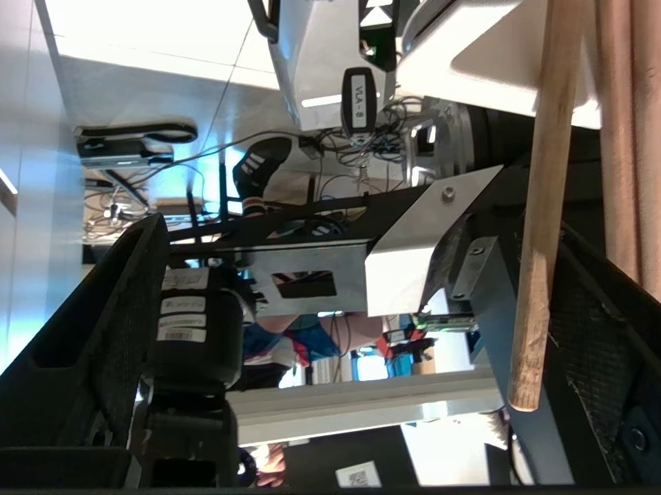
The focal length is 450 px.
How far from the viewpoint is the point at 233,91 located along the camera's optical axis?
43.94 inches

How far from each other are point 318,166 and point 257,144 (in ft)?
0.795

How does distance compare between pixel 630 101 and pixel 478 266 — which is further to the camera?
pixel 478 266

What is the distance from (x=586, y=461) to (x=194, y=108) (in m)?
1.158

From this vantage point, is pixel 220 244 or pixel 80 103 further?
pixel 80 103

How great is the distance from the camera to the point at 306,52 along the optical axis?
58.3cm

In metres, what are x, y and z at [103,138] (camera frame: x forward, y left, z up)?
(1.239, 0.651, 0.311)

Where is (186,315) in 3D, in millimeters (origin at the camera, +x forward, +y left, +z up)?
(351, 116, -55)

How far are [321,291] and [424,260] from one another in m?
0.106

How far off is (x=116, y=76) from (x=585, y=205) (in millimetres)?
1014

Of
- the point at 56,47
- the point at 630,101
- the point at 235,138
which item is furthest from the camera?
the point at 235,138

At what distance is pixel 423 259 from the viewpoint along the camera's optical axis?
346mm

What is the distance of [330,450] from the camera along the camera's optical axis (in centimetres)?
104.6

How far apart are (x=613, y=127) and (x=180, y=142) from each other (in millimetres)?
1343

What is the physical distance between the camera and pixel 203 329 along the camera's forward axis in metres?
0.351

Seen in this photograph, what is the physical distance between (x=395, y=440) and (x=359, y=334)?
54.4 centimetres

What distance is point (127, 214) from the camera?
192.0 cm

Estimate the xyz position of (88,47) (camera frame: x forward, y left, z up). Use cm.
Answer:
(88.3, 49.6, 40.8)

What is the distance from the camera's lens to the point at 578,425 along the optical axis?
0.865 ft

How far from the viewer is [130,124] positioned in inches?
48.22

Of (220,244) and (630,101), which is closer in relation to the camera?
(630,101)

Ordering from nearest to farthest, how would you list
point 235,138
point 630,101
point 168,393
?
point 630,101, point 168,393, point 235,138

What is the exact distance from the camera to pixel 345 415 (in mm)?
1093
